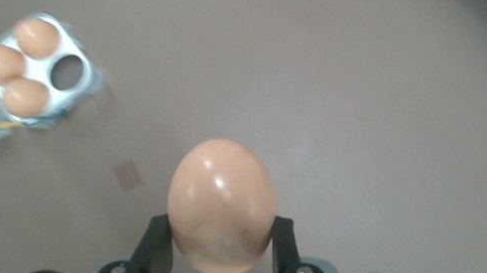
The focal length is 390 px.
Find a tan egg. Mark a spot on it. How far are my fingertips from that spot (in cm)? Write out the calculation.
Where the fingertips would meet: pixel (223, 242), depth ≈ 16.4 cm
Tan egg: pixel (221, 207), depth ≈ 14.8 cm
Ahead = object depth - fingertip depth = 14.8 - 16.4 = -1.6 cm
Right of the fingertips ≈ 0.0 cm
Down from the fingertips ≈ -1.9 cm
Total distance = √(ahead² + right² + down²) = √((-1.6)² + 0.0² + (-1.9)²) = 2.5 cm
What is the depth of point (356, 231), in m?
0.413
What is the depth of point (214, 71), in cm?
45.0
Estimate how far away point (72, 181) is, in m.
0.425
